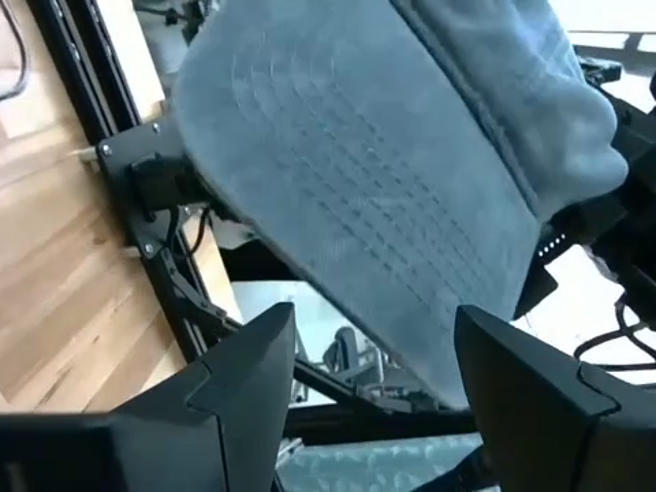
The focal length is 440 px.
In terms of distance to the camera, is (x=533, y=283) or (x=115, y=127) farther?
(x=115, y=127)

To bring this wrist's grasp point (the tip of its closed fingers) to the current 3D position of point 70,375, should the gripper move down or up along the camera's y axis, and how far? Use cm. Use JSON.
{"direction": "down", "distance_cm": 9.0}

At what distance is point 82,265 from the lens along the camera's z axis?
419mm

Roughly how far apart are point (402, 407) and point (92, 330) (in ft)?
1.279

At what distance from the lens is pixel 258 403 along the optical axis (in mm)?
72

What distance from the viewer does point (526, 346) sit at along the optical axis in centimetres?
8.0

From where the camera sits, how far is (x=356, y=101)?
14.0cm

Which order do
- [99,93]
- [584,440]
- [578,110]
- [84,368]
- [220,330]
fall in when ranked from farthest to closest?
[220,330] → [99,93] → [84,368] → [578,110] → [584,440]

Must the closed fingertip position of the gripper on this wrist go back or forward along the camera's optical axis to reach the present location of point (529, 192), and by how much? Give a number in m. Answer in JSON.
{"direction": "forward", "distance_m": 0.073}

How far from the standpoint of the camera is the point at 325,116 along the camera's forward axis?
0.136 metres

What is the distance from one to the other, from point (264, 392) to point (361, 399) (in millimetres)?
546

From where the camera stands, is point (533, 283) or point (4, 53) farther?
point (4, 53)

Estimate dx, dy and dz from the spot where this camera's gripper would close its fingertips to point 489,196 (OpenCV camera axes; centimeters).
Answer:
(4.8, -3.9, 5.9)

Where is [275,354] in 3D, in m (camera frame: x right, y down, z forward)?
(-0.010, 0.020, 0.082)

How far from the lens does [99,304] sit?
1.420 ft

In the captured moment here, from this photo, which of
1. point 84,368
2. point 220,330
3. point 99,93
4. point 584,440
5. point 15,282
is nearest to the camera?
point 584,440

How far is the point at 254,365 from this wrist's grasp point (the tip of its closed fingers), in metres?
0.046

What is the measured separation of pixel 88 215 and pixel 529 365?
45.7 cm

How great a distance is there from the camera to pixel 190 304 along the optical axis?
538 mm

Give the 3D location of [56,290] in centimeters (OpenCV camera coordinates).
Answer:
(-23.1, 3.8, 38.3)

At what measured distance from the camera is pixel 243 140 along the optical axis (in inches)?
4.97

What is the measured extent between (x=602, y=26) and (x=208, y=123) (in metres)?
2.889

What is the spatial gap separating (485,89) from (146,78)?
1.710ft

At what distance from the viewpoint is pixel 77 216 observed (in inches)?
16.68

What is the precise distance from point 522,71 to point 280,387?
150mm

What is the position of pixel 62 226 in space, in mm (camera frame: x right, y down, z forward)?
(-238, -18, 403)

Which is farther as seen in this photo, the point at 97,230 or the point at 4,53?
the point at 97,230
